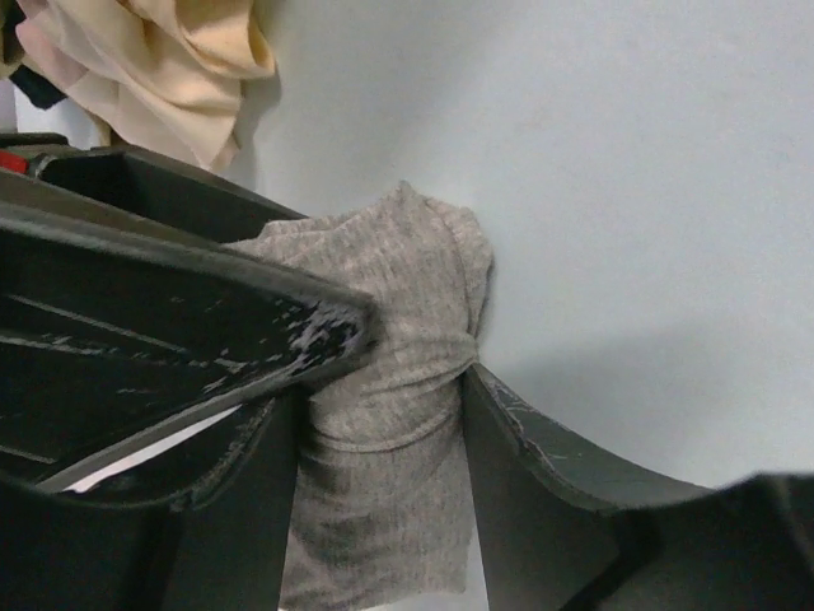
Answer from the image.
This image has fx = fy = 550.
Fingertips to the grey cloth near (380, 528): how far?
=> 39mm
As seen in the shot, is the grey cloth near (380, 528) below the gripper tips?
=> yes
